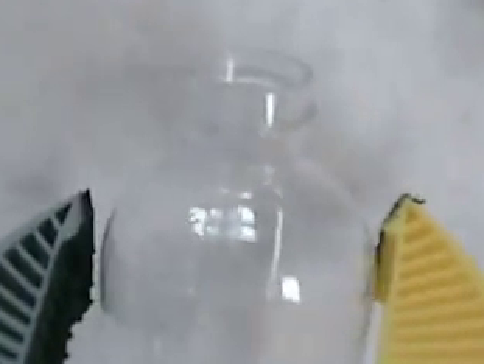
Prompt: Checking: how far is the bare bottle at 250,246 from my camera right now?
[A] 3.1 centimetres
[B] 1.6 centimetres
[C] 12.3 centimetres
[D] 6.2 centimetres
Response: [C] 12.3 centimetres

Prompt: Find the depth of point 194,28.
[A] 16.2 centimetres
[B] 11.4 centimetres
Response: [B] 11.4 centimetres

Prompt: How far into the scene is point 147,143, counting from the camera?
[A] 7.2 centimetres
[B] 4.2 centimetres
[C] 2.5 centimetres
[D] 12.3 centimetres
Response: [D] 12.3 centimetres

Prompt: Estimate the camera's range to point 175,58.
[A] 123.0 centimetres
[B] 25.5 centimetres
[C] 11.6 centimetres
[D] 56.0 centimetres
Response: [C] 11.6 centimetres

